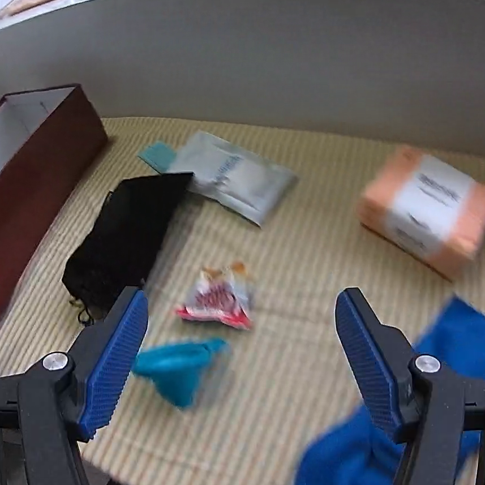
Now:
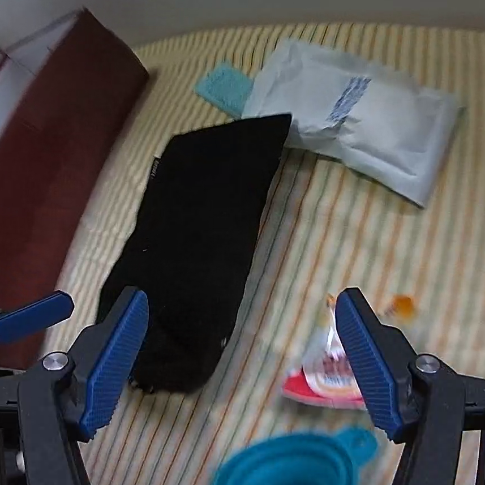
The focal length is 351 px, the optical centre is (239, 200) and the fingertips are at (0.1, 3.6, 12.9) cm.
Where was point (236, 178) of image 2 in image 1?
[158, 203]
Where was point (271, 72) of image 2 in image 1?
[188, 149]
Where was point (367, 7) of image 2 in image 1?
[257, 115]
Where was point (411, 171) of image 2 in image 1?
[254, 206]
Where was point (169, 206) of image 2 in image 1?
[116, 216]
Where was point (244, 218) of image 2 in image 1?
[159, 222]
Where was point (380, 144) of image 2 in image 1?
[240, 192]
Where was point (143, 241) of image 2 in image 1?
[98, 234]
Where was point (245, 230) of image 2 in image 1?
[159, 228]
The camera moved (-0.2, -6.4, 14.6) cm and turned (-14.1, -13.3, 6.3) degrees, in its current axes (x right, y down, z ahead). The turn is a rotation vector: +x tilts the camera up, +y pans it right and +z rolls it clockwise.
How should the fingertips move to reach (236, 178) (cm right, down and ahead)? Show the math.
Match in image 1: (158, 203)
Lens distortion: small
Corrected for the turn = (158, 203) rotated by (14.1, 13.3, -6.3) degrees = (236, 120)
Shift in y = 120 - 178 = -58 px
Pixels from centre = 120 - 200 = -80 px
Depth = (focal length · move down - pixels from centre · move ahead) / shift = (351 · (-6.4) - (-80) · 14.6) / (-58) = (-2246.4 - (-1168)) / (-58) = -1078.4 / (-58) = 18.6 cm
Right of the camera = (x - centre x) · depth / focal length = (236 - 239) · 18.6 / 351 = -0.2 cm
Down from the camera = (y - centre y) · depth / focal length = (178 - 200) · 18.6 / 351 = -1.2 cm
Offset = (right, down, depth) - fingertips = (-0.2, -1.2, 18.6) - (0.1, 3.6, 12.9) = (-0.3, -4.8, 5.7) cm
Is that point where the fingertips would close? no
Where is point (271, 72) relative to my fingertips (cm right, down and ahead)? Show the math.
Match in image 1: (188, 149)
Lens distortion: too large to triangulate
Estimated depth ≈ 21.4 cm
Right of the camera ≈ 2.1 cm
Down from the camera ≈ -8.2 cm
Offset = (right, down, depth) - fingertips = (2.1, -8.2, 21.4) - (0.1, 3.6, 12.9) = (2.0, -11.8, 8.5) cm
Is that point where the fingertips would close? no
